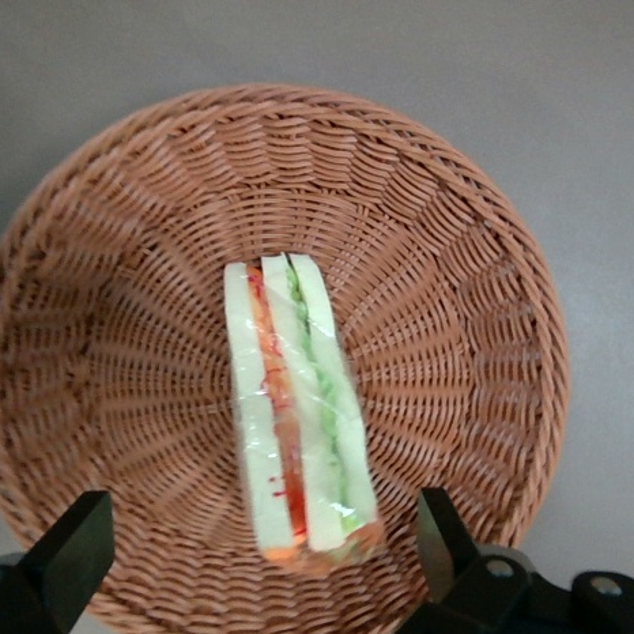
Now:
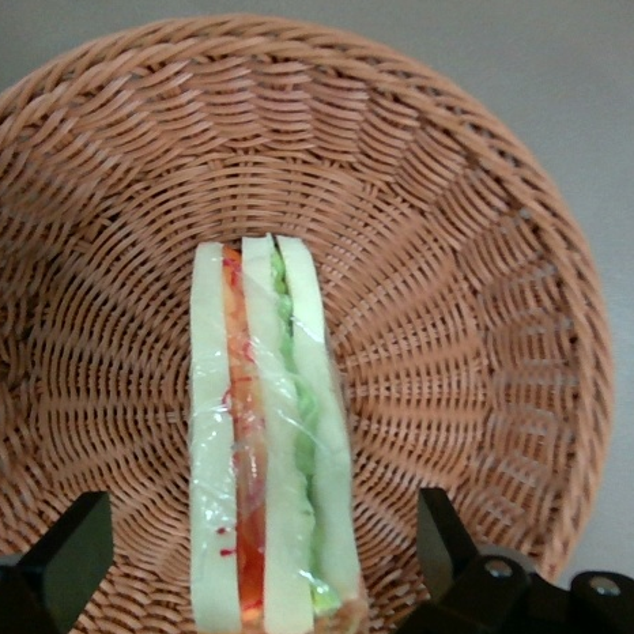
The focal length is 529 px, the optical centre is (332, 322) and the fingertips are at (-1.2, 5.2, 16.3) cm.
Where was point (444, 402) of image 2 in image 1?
[435, 381]
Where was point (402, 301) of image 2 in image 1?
[394, 300]
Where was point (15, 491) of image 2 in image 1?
[85, 479]
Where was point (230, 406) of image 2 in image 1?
[267, 390]
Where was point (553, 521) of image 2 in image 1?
[528, 471]
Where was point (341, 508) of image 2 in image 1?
[359, 458]
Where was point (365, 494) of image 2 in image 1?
[375, 462]
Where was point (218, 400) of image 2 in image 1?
[257, 386]
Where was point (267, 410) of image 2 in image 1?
[296, 391]
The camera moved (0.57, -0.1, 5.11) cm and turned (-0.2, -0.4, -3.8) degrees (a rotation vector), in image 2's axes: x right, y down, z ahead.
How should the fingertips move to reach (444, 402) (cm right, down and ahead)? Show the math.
In image 1: (435, 381)
Lens distortion: small
Without the rotation = (435, 381) rotated by (0.2, 0.4, 3.8) degrees = (435, 386)
Shift in y = 386 - 402 = -16 px
Pixels from centre = 386 - 322 = 64 px
Depth = (focal length * move down - pixels from centre * move ahead) / shift = (529 * (-0.1) - 64 * 5.11) / (-16) = (-52.9 - 327.04) / (-16) = -379.94 / (-16) = 23.7 cm
Right of the camera = (x - centre x) * depth / focal length = (444 - 332) * 23.7 / 529 = 5.0 cm
Down from the camera = (y - centre y) * depth / focal length = (402 - 322) * 23.7 / 529 = 3.6 cm
Offset = (right, down, depth) - fingertips = (5.0, 3.6, 23.7) - (-1.2, 5.2, 16.3) = (6.2, -1.6, 7.4) cm
Is that point where the fingertips would close? no
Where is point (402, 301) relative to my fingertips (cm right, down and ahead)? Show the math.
In image 1: (394, 300)
Lens distortion: small
Without the rotation = (394, 300) rotated by (0.2, 0.4, 3.8) degrees = (399, 302)
Shift in x = 399 - 402 = -3 px, too small to triangulate
Estimated depth ~ 24.3 cm
Right of the camera = (x - centre x) * depth / focal length = (402 - 332) * 24.3 / 529 = 3.2 cm
Down from the camera = (y - centre y) * depth / focal length = (301 - 322) * 24.3 / 529 = -1.0 cm
Offset = (right, down, depth) - fingertips = (3.2, -1.0, 24.3) - (-1.2, 5.2, 16.3) = (4.4, -6.2, 8.0) cm
Is that point where the fingertips would close? no
